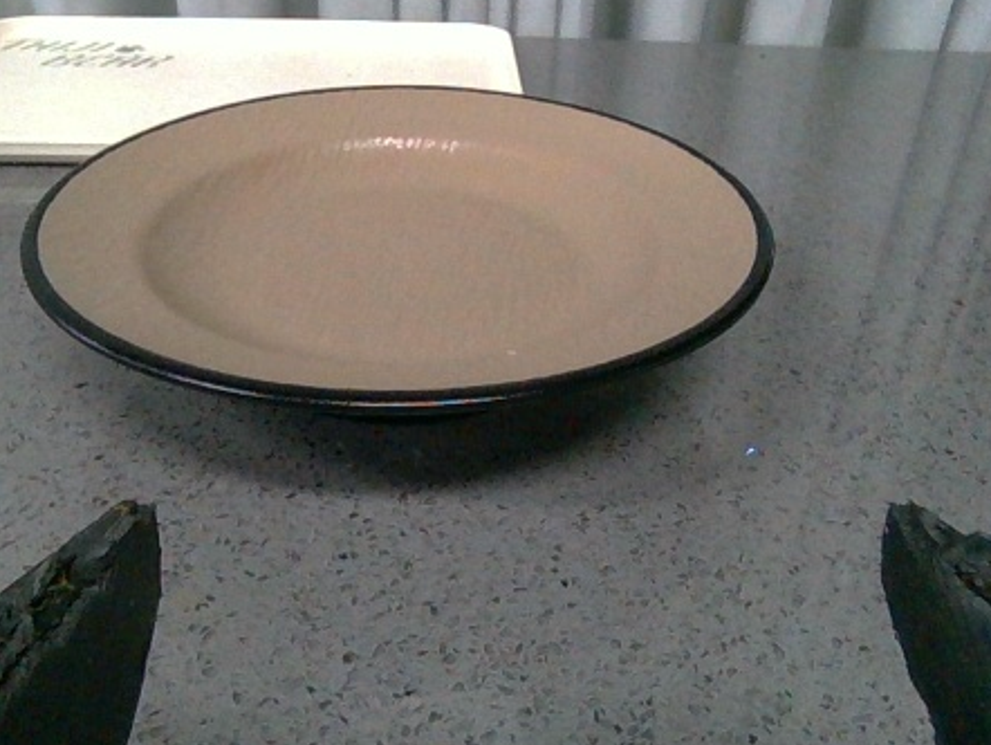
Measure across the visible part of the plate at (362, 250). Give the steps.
Real span ≈ 21.1 cm
Edges: (23, 250), (772, 250)
Span in the image = 772 − 23 = 749 px
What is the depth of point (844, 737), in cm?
17.8
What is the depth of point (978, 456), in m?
0.256
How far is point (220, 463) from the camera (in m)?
0.250
